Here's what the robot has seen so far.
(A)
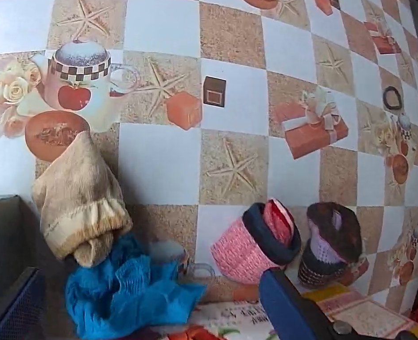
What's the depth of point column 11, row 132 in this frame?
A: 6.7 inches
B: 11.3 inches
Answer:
A: 6.7 inches
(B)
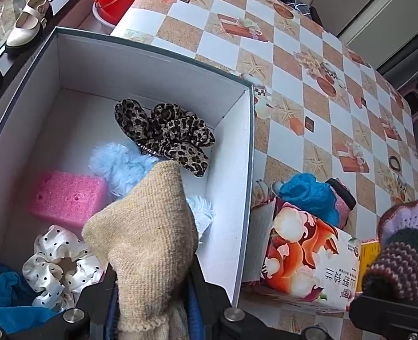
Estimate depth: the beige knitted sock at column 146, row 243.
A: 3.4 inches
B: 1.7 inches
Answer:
A: 3.4 inches
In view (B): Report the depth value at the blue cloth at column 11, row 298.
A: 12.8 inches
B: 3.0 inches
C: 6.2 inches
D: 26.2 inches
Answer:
C: 6.2 inches
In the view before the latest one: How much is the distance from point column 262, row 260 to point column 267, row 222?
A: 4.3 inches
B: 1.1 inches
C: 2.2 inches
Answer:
B: 1.1 inches
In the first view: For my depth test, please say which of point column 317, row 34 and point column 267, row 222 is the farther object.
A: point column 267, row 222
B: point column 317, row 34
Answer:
B: point column 317, row 34
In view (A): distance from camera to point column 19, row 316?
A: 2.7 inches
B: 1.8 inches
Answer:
A: 2.7 inches
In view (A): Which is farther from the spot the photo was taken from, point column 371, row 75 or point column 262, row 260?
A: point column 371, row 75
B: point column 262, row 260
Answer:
A: point column 371, row 75
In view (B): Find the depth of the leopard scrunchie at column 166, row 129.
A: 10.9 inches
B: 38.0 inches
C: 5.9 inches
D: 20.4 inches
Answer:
A: 10.9 inches
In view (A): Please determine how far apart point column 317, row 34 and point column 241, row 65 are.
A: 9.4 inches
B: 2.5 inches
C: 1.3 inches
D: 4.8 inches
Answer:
D: 4.8 inches
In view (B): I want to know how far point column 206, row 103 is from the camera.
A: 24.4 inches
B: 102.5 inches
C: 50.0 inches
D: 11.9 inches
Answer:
D: 11.9 inches
